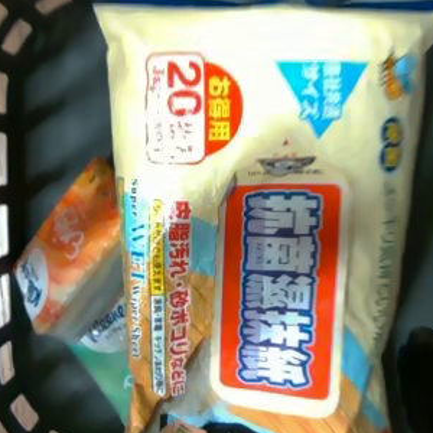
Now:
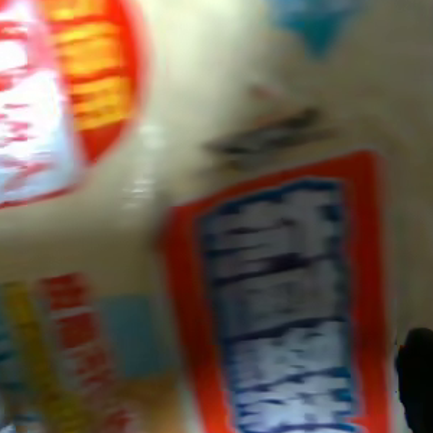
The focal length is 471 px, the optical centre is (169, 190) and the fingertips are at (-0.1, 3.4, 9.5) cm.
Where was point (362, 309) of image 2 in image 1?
[323, 274]
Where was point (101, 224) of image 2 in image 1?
[206, 183]
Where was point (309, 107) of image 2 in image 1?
[311, 156]
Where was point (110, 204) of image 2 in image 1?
[212, 175]
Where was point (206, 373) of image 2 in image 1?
[232, 289]
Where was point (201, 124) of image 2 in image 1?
[259, 151]
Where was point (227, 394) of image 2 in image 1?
[241, 308]
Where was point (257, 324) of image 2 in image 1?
[265, 266]
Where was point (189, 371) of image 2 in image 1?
[223, 284]
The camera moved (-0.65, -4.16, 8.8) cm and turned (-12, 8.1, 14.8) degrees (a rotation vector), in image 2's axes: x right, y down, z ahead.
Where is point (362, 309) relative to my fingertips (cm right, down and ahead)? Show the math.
In image 1: (323, 274)
Lens distortion: small
With the camera's turn undone = (323, 274) rotated by (12, -8.1, -14.8) degrees = (255, 142)
Shift in y = 142 - 309 = -167 px
Pixels from centre = 142 - 190 = -48 px
Depth = (focal length · move down - pixels from centre · move ahead) / shift = (471 · (-4.16) - (-48) · 8.8) / (-167) = (-1959.36 - (-422.4)) / (-167) = -1536.96 / (-167) = 9.2 cm
Right of the camera = (x - centre x) · depth / focal length = (362 - 169) · 9.2 / 471 = 3.8 cm
Down from the camera = (y - centre y) · depth / focal length = (309 - 190) · 9.2 / 471 = 2.3 cm
From the fingertips = (right, down, depth) - fingertips = (3.8, 2.3, 9.2) - (-0.1, 3.4, 9.5) = (3.9, -1.1, -0.3) cm
Is that point where the fingertips would close? maybe
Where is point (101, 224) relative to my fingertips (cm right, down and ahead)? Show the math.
In image 1: (206, 183)
Lens distortion: small
With the camera's turn undone = (206, 183) rotated by (12, -8.1, -14.8) degrees = (124, 83)
Shift in y = 83 - 224 = -141 px
Pixels from centre = 83 - 190 = -107 px
Depth = (focal length · move down - pixels from centre · move ahead) / shift = (471 · (-4.16) - (-107) · 8.8) / (-141) = (-1959.36 - (-941.6)) / (-141) = -1017.76 / (-141) = 7.2 cm
Right of the camera = (x - centre x) · depth / focal length = (101 - 169) · 7.2 / 471 = -1.0 cm
Down from the camera = (y - centre y) · depth / focal length = (224 - 190) · 7.2 / 471 = 0.5 cm
From the fingertips = (right, down, depth) - fingertips = (-1.0, 0.5, 7.2) - (-0.1, 3.4, 9.5) = (-0.9, -2.9, -2.3) cm
Is that point where the fingertips would close? no
